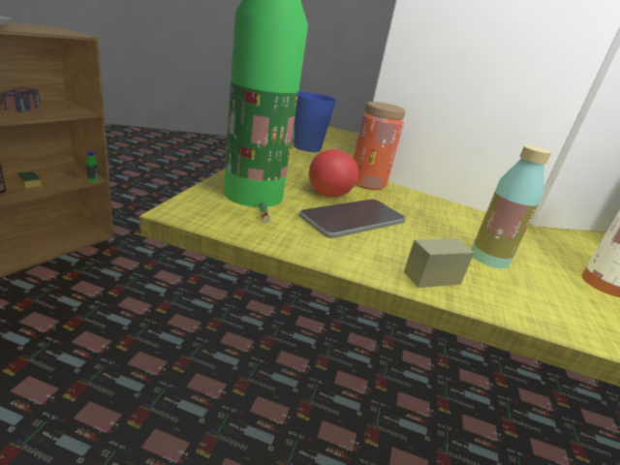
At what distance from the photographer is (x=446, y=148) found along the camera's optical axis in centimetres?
67.4

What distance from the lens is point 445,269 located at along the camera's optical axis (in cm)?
43.2

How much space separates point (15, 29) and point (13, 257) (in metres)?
0.91

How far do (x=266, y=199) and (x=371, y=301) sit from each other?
0.691ft

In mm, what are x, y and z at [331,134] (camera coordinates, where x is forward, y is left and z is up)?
(999, -55, 249)

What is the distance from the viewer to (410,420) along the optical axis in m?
1.30

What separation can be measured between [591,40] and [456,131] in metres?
0.21

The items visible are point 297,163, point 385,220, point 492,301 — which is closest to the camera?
point 492,301

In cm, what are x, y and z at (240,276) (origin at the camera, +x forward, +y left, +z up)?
(184.7, 32.5, -20.7)

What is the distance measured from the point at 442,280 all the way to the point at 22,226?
2035 mm

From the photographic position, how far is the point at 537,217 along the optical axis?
0.64m

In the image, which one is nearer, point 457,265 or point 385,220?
point 457,265

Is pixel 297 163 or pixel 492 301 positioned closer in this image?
pixel 492 301

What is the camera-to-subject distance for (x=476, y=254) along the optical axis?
51.6 cm

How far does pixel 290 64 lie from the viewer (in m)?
0.47

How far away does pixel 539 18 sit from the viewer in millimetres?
557

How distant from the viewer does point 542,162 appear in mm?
450

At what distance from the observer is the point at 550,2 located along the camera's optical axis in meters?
0.55

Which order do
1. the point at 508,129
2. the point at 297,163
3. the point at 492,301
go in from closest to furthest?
the point at 492,301 → the point at 508,129 → the point at 297,163

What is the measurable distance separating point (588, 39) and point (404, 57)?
0.831ft

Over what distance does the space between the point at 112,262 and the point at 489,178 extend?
65.21 inches

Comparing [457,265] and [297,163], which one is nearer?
[457,265]

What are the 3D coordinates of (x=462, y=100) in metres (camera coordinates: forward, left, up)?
(0.637, -0.247, 0.214)
